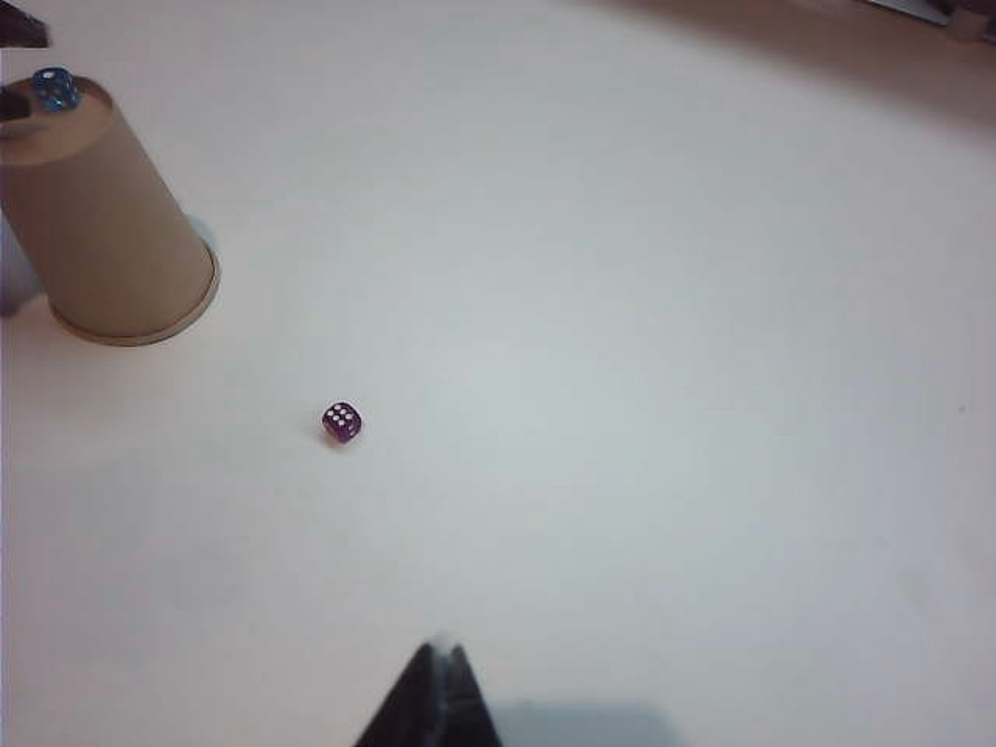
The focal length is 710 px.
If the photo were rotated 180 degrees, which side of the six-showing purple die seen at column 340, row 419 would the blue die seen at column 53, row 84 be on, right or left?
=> Right
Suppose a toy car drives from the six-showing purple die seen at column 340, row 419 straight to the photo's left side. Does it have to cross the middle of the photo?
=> No
